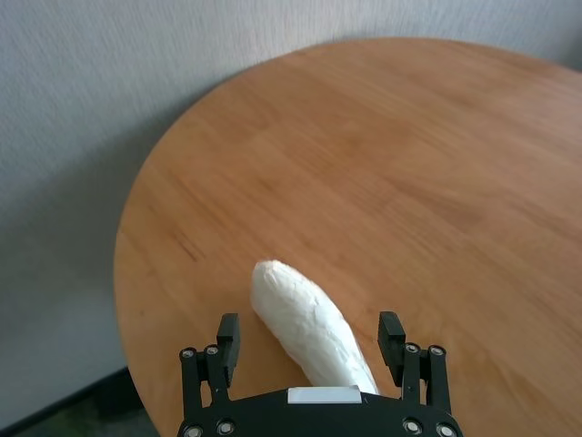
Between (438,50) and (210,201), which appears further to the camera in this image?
(438,50)

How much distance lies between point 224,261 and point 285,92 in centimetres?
25.2

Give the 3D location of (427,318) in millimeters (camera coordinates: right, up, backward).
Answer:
(110, -75, -277)

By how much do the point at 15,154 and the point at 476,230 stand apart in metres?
0.520

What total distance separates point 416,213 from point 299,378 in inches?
7.21

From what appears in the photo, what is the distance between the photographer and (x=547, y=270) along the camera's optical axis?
0.963ft

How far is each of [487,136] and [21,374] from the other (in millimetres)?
971

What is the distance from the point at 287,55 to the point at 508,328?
0.432 meters

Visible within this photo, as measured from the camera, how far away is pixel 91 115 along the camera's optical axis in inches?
17.32

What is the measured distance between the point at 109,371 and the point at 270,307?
3.009ft

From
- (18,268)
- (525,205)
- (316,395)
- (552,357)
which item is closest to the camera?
(316,395)

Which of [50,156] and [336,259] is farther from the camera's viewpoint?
[50,156]

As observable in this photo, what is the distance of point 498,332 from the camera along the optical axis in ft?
0.877

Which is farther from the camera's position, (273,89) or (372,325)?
(273,89)

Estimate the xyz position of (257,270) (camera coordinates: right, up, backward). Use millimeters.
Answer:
(-21, -35, -255)

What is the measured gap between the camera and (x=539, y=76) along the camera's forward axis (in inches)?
17.43

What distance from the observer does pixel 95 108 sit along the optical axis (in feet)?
1.434

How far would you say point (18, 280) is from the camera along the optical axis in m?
0.570

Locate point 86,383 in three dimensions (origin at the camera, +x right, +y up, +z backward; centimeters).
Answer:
(-53.3, -43.0, -94.1)

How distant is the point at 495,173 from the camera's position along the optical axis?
1.177 feet

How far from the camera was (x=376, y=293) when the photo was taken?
0.956 feet

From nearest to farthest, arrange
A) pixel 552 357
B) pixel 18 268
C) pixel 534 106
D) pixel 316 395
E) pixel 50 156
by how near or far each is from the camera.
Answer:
pixel 316 395, pixel 552 357, pixel 534 106, pixel 50 156, pixel 18 268

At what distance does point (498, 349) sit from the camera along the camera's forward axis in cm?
26.0
